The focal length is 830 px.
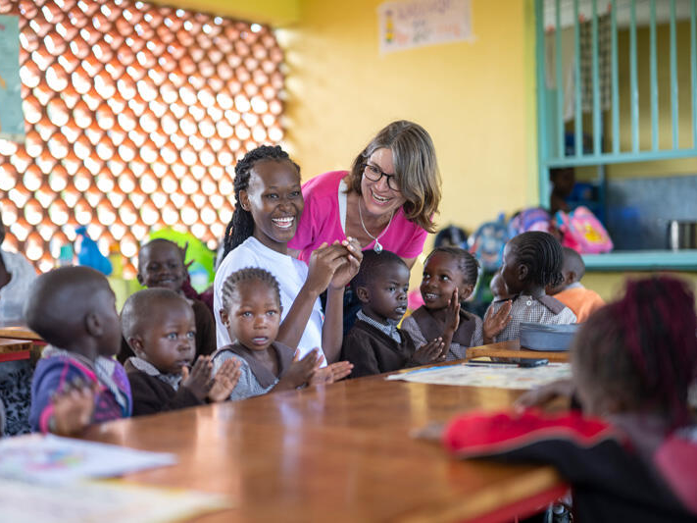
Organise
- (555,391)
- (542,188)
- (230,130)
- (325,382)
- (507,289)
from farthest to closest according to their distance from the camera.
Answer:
(230,130)
(542,188)
(507,289)
(325,382)
(555,391)

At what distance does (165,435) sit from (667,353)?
62cm

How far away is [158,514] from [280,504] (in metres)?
0.11

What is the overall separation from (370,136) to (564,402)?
15.2ft

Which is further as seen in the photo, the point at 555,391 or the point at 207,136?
the point at 207,136

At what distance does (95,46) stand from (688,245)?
12.2 ft

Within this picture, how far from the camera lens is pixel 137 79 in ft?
16.8

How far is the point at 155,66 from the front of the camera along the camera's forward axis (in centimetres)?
525

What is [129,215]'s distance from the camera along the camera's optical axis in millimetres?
5040

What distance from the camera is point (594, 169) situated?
600 centimetres

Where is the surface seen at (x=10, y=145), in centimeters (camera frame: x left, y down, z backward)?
(184, -63, -450)

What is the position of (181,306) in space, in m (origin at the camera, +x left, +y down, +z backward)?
(0.34, 0.09, -1.71)

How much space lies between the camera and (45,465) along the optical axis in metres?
0.86

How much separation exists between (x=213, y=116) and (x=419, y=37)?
1462 mm

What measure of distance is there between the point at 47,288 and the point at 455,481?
87cm

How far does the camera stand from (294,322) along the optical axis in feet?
6.55

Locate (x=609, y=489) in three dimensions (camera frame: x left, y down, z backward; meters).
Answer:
(-0.27, 0.23, -0.86)

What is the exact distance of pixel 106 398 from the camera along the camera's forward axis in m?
1.37

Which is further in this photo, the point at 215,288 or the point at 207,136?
the point at 207,136

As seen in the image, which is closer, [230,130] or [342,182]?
[342,182]

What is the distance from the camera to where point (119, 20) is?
509 centimetres

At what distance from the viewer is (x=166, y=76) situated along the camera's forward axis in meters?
5.29

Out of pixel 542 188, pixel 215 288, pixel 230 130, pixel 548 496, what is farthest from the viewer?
pixel 230 130
